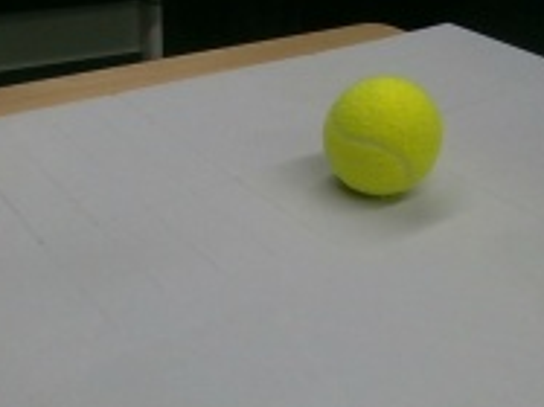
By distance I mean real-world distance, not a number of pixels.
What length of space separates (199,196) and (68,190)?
73mm

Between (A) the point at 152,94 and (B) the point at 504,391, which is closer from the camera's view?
(B) the point at 504,391

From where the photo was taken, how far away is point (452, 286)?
0.304 m

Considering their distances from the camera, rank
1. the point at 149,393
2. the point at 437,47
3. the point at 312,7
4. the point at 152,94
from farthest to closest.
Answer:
1. the point at 312,7
2. the point at 437,47
3. the point at 152,94
4. the point at 149,393

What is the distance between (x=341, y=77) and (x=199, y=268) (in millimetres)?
294

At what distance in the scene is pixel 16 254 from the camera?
0.966 feet

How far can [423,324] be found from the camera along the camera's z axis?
27.8cm

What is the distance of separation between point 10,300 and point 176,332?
75mm

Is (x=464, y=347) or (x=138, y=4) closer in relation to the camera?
(x=464, y=347)

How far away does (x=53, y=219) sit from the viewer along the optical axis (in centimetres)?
32.3

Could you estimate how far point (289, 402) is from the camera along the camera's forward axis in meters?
0.231

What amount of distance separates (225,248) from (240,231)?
0.018 metres

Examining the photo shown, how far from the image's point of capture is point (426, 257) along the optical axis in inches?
12.74

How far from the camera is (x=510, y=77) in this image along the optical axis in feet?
1.900

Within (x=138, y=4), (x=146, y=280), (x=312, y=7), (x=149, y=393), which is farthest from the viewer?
(x=138, y=4)

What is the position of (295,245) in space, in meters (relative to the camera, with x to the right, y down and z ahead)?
(0.012, 0.022, 0.322)

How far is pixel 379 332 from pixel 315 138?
7.53 inches

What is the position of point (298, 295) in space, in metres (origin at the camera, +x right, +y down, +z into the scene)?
(0.012, 0.042, 0.288)

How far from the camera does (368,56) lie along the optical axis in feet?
1.946

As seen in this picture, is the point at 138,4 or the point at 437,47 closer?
the point at 437,47

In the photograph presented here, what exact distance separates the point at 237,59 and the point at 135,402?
0.425m

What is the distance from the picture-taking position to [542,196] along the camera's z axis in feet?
1.280

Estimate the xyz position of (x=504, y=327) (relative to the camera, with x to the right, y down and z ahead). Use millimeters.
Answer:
(103, 55, 281)
